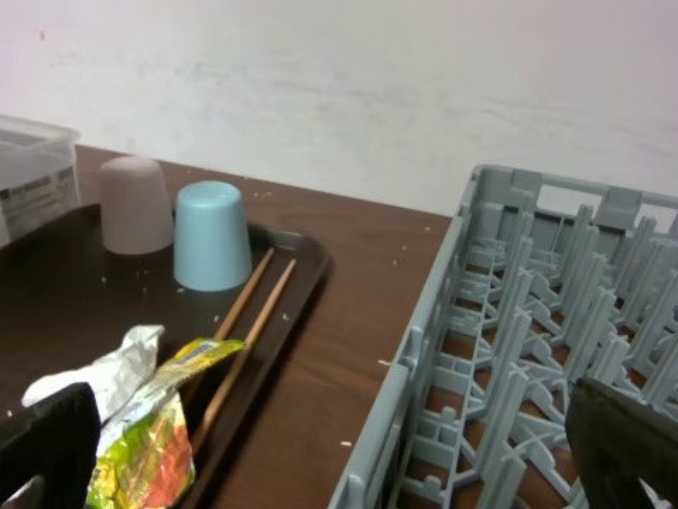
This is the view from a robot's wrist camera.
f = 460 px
Of the spot at (393,180) and the spot at (489,260), the more remote from the camera is the spot at (393,180).
From the viewpoint of this photo, the spot at (439,64) is 21.2 inches away.
In the depth comparison of the spot at (636,362) and the spot at (516,219), the closer one is the spot at (636,362).
The spot at (653,229) has a depth from the camera of 17.4 inches.
In camera coordinates, the spot at (345,409) has a depth of 12.5 inches.
